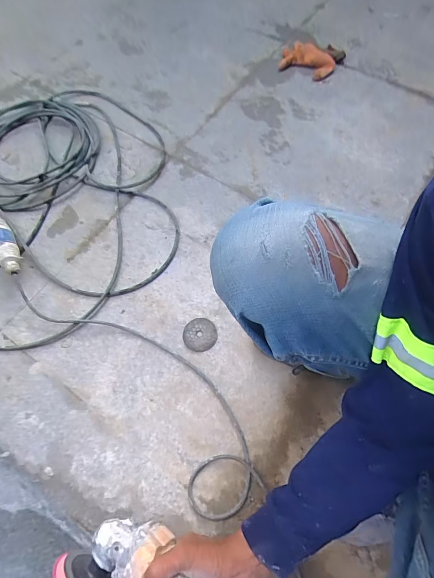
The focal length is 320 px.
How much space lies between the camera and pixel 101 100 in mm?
935

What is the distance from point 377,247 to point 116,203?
675mm

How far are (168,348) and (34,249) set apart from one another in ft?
1.297

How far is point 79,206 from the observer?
2.620 ft

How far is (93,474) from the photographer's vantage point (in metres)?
0.577

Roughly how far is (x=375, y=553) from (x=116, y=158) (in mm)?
995

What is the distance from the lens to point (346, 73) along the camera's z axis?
988 millimetres

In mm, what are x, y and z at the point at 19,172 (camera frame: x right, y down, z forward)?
(-510, -301, 839)

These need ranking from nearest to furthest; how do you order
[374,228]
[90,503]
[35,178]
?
[374,228] < [90,503] < [35,178]

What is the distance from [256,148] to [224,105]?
8.00 inches

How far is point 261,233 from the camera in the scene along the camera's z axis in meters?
0.254

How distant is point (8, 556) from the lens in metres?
0.392

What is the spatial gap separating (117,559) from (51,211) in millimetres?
715

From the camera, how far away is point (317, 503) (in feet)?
1.215

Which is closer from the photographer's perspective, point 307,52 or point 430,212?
point 430,212

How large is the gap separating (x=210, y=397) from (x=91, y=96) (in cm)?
90.0

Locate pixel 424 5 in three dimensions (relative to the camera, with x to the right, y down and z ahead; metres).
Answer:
(0.714, -0.978, 1.120)

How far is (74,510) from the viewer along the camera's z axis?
0.550 metres

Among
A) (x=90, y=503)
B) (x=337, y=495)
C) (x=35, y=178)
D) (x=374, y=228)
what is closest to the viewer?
(x=374, y=228)

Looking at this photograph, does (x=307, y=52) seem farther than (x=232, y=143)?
Yes

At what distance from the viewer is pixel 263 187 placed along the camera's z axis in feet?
2.761

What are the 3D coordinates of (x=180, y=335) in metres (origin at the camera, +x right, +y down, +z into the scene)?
(-0.077, 0.097, 0.681)

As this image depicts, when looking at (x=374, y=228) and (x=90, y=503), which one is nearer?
(x=374, y=228)
